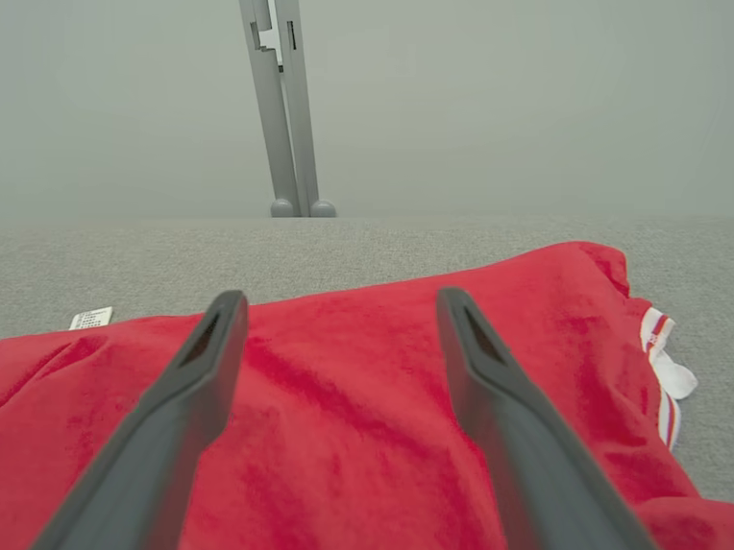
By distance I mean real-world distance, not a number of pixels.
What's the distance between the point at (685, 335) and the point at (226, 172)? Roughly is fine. 656 mm
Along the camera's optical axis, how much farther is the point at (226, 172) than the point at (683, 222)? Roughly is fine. 341 mm
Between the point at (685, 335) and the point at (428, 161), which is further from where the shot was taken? the point at (428, 161)
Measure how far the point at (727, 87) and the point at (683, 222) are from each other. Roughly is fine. 340 mm
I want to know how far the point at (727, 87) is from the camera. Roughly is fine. 620 mm
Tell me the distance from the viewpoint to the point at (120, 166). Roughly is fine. 762 mm
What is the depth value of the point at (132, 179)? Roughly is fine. 773 mm
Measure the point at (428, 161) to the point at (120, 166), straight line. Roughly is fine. 510 mm
